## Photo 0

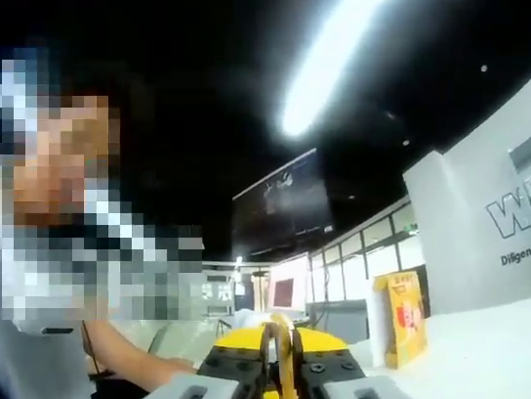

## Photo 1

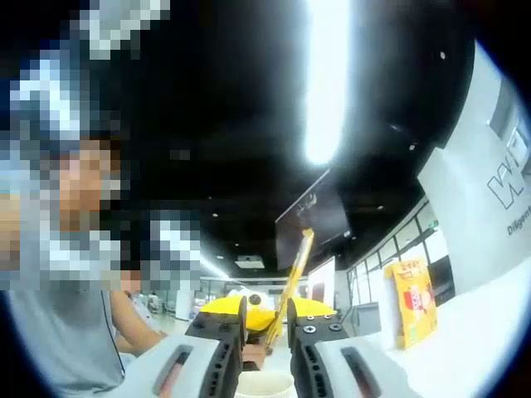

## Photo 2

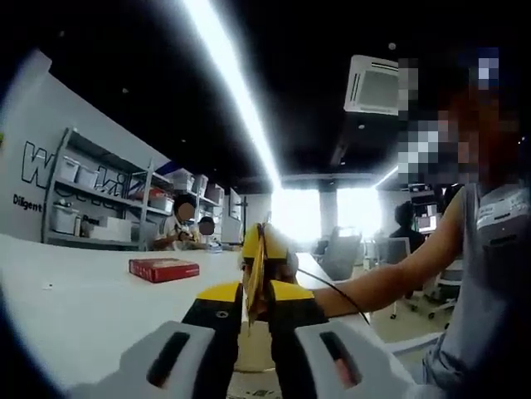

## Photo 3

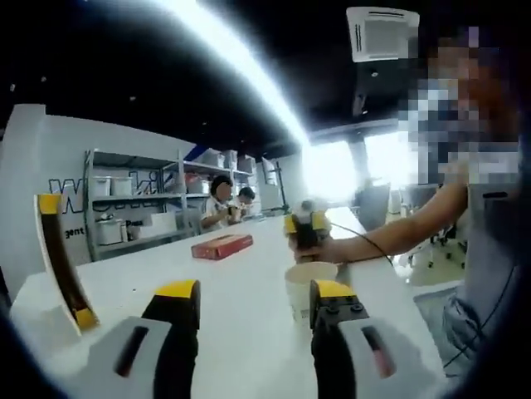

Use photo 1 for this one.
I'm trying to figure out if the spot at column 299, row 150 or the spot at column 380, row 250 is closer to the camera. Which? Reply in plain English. the spot at column 299, row 150
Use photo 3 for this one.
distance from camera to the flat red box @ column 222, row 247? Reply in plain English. 0.65 meters.
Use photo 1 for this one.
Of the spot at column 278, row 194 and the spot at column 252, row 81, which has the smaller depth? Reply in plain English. The nearer one is the spot at column 252, row 81.
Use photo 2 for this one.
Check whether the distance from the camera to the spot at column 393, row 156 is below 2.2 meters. no
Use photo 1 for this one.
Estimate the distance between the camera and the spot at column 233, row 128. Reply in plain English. The depth is 1.82 meters.
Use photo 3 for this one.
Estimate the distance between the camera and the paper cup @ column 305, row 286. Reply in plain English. I'd estimate 0.18 meters.
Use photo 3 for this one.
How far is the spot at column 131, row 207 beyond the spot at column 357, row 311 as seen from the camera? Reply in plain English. The gap is 2.17 meters.
